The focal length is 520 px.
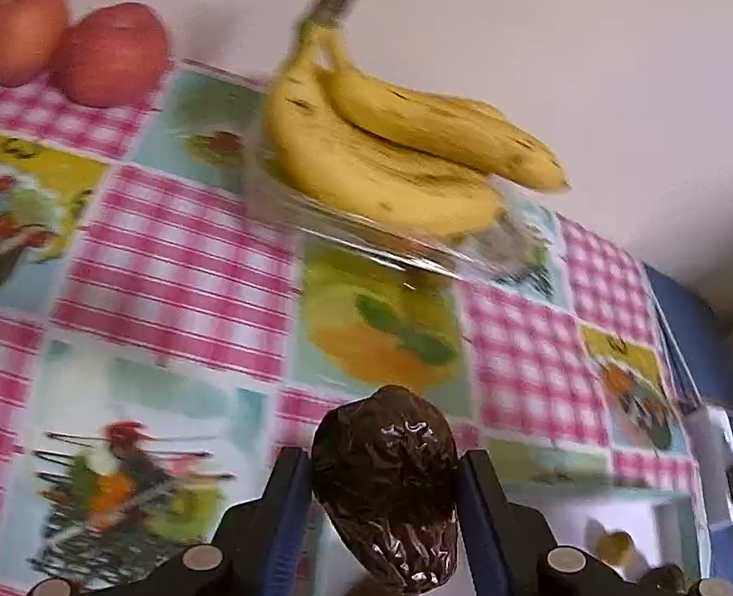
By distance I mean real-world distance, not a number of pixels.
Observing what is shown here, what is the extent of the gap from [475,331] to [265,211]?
0.161 metres

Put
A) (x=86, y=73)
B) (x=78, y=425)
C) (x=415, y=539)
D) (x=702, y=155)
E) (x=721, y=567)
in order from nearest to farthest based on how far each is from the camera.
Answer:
(x=415, y=539)
(x=78, y=425)
(x=86, y=73)
(x=721, y=567)
(x=702, y=155)

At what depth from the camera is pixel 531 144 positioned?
31.5cm

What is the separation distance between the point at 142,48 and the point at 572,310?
38.9 centimetres

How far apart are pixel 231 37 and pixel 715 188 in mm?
494

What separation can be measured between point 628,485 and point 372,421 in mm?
309

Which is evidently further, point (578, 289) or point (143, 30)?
point (578, 289)

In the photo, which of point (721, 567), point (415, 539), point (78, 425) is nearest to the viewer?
point (415, 539)

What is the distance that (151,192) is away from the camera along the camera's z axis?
0.287m

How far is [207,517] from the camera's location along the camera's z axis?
0.211m

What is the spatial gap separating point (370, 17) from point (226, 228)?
197 mm

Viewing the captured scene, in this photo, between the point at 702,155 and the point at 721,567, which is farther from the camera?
the point at 702,155

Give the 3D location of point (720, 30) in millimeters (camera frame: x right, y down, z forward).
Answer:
(299, -234, 317)

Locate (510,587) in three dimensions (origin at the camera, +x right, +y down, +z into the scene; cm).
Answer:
(2.1, 4.3, 6.5)

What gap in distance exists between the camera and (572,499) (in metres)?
0.290

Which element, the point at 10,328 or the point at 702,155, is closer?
the point at 10,328

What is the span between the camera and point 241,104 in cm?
36.8

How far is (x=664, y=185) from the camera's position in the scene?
17.80 inches

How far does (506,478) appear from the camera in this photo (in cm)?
28.5

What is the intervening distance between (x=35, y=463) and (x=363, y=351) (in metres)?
0.184

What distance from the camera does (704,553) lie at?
0.332 metres

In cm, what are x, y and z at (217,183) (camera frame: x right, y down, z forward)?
(-9.6, -7.5, 31.8)

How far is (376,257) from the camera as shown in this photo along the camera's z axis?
13.37 inches
